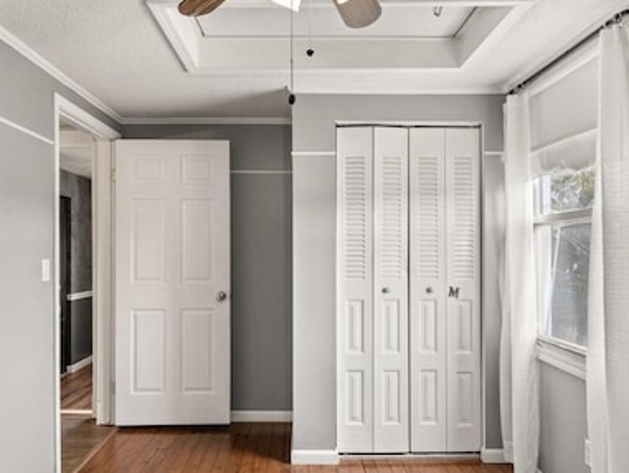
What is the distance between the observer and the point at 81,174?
664 centimetres

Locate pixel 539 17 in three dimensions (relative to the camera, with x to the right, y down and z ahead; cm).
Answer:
(103, -100, 252)

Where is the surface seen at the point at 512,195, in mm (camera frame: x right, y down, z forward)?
(1176, -235, 3195)

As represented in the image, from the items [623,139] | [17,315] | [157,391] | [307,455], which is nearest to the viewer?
[623,139]

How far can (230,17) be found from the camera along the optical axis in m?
3.02

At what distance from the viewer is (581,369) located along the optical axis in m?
2.61

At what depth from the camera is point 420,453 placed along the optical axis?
343 centimetres

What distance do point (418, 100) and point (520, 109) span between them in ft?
2.08

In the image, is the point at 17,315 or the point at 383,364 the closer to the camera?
the point at 17,315

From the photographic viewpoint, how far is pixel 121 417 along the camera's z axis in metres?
3.98

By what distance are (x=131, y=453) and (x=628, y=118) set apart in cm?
343

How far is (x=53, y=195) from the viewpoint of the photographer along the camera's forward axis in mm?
3023

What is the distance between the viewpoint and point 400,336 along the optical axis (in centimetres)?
346

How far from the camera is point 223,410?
4.04 m

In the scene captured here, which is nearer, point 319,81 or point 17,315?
point 17,315

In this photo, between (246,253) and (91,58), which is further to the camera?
(246,253)

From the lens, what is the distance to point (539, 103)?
10.3 feet

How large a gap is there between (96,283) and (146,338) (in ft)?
1.92

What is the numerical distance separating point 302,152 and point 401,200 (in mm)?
716

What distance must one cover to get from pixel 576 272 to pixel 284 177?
91.4 inches

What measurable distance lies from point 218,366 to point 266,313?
0.57 meters

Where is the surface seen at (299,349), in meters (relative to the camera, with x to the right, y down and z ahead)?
(-0.10, 0.74, 3.42)

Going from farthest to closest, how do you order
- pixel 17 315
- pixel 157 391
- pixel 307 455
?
pixel 157 391 → pixel 307 455 → pixel 17 315
